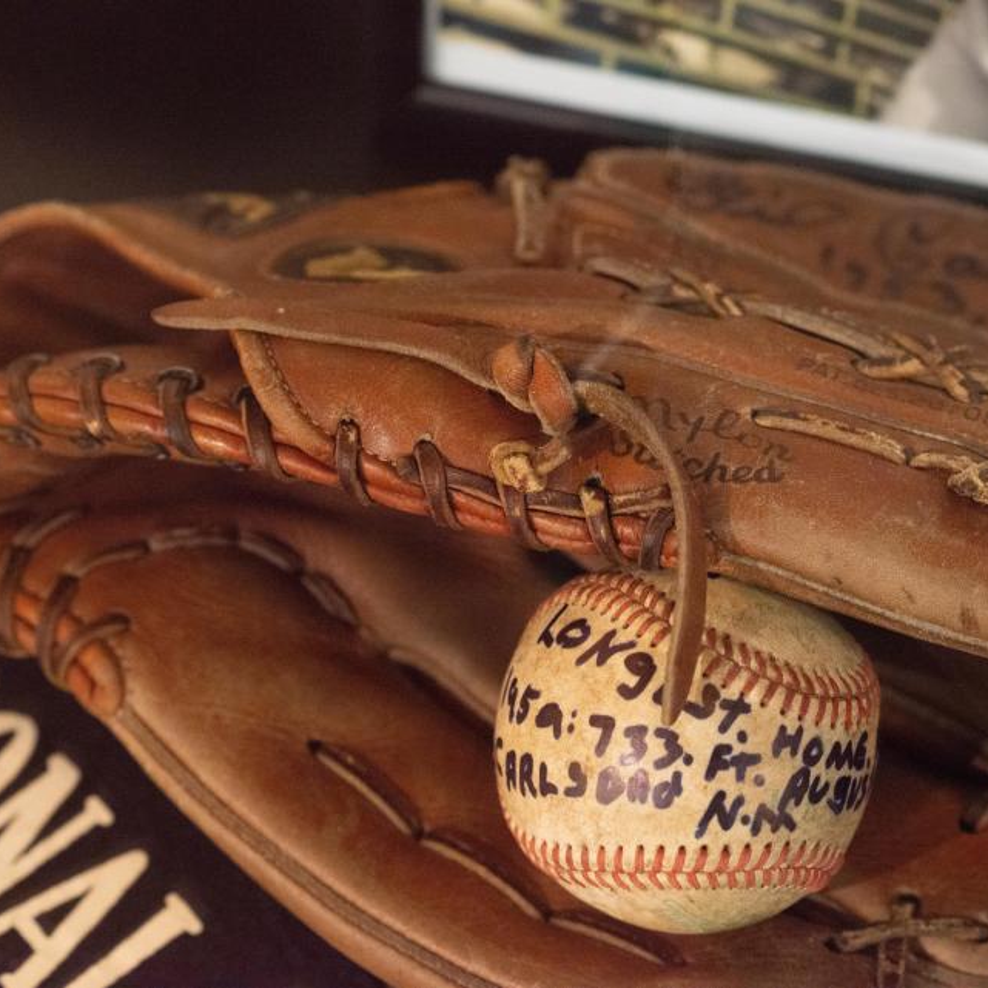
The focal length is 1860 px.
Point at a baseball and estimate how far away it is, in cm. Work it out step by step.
Pixel: (688, 776)
Edge pixels: (497, 726), (870, 779)
Apparent size = sqrt((870 - 497)^2 + (779 - 726)^2) = 377 px
Real size: about 7.3 cm
Distance = focal length * real size / apparent size = 1860 * 7.3 / 377 = 36.0 cm
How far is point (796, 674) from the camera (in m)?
0.363
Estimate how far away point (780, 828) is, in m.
0.358
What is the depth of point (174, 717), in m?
0.408
